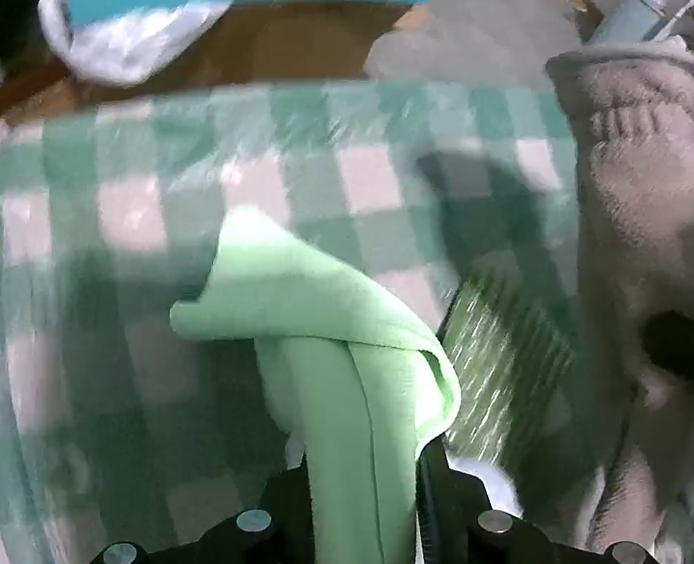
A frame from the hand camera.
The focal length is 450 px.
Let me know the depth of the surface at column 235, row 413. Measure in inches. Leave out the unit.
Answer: 6.8
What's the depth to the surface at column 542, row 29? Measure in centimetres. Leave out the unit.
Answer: 104.1
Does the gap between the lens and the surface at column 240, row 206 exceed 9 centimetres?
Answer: yes
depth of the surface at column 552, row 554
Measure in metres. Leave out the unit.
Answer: 0.060
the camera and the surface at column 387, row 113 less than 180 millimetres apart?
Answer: no
